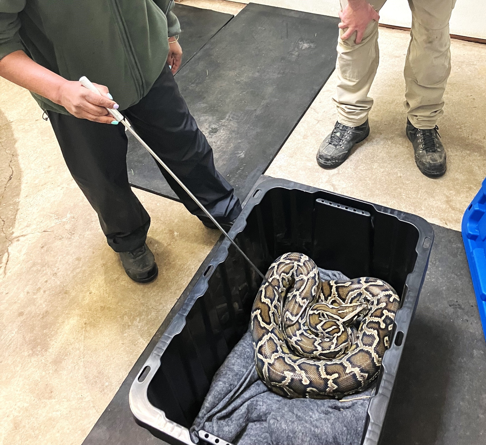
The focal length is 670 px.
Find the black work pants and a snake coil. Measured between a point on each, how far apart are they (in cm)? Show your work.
Black work pants: pixel (165, 141), depth ≈ 203.4 cm
Snake coil: pixel (319, 330), depth ≈ 191.9 cm
Difference in the image plane ≈ 71.8 cm
Depth difference = 203.4 − 191.9 = 11.5 cm
Distance = √(difference in the image plane² + depth difference²) = √(71.8² + 11.5²) = 72.7 cm
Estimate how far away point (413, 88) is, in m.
2.378
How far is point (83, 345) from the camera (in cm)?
211.9
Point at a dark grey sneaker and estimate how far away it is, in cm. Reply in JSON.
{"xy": [427, 150], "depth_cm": 244.6}
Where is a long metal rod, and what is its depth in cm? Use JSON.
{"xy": [178, 180], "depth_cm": 174.3}
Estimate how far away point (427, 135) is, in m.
2.465
